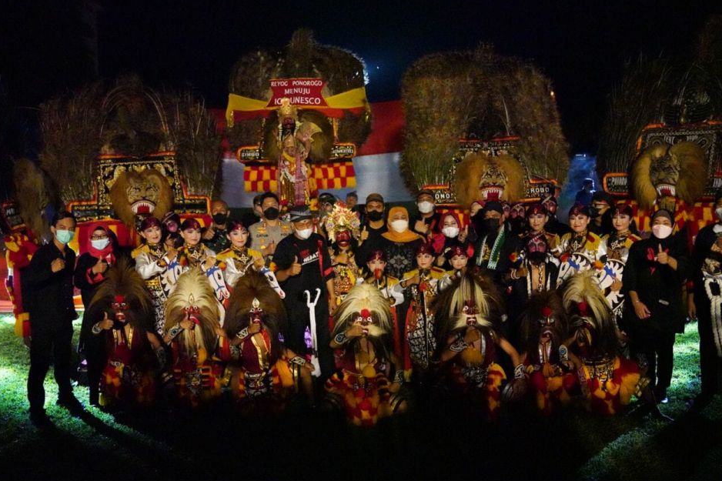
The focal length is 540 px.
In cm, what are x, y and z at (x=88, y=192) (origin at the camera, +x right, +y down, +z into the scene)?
(-429, -77, 849)

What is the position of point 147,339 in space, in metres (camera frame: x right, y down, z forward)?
(-1.91, 0.88, 4.83)

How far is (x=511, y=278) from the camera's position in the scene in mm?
5192

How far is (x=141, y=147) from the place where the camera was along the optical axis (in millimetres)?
8608

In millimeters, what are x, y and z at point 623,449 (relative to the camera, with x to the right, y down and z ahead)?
(1939, 1542, 4046)

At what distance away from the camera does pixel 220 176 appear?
896 centimetres

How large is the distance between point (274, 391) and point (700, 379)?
4.27 m

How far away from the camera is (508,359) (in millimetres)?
4904

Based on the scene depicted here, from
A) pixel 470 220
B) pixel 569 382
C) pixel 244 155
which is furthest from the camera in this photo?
pixel 244 155

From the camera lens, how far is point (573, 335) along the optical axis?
175 inches

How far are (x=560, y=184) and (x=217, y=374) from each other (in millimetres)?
6336

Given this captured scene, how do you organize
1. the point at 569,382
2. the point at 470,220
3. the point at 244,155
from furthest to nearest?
the point at 244,155 → the point at 470,220 → the point at 569,382

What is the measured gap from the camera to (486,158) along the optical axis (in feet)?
28.2

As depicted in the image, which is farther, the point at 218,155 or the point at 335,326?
the point at 218,155

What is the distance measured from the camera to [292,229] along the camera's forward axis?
6.64m

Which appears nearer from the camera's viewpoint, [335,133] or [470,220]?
[470,220]

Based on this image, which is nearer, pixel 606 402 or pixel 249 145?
pixel 606 402

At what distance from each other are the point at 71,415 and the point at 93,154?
4.87m

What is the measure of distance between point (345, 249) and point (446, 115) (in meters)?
4.30

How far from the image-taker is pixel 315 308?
5171mm

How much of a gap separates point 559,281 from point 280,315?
8.36 ft

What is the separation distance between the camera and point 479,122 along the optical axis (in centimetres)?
907

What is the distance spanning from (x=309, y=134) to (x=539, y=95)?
3823 mm
